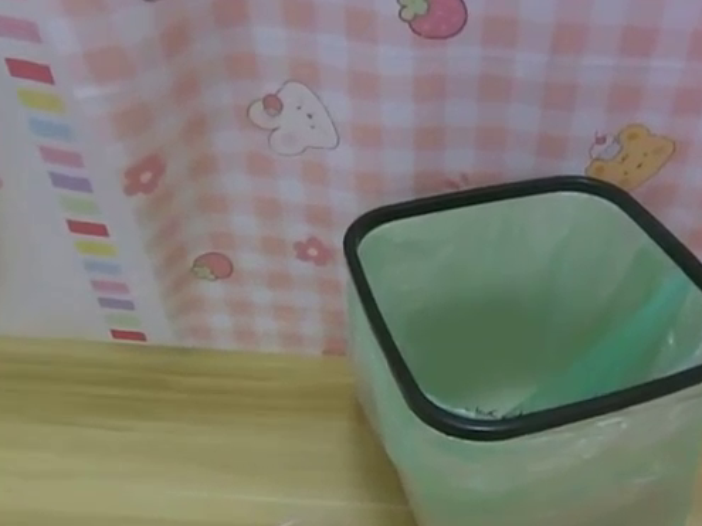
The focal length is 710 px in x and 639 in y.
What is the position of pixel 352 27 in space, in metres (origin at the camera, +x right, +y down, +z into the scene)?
(0.002, -0.176, 0.486)

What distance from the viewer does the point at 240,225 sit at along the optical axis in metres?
0.652

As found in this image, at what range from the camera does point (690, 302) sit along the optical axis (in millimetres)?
443

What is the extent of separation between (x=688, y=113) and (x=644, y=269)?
131 millimetres

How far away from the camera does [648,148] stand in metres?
0.508

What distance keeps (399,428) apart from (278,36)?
31.3cm

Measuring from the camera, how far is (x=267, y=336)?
0.756m

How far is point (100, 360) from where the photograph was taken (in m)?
0.765

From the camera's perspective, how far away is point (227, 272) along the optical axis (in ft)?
2.289

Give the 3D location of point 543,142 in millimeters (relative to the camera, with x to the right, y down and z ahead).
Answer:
(145, -102, 521)

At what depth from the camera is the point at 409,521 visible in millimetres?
604

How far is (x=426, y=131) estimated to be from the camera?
53.3 cm

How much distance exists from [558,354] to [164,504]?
35.9 cm

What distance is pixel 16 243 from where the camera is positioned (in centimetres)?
70.9

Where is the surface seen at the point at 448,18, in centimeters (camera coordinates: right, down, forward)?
(6.4, -17.8, 46.2)
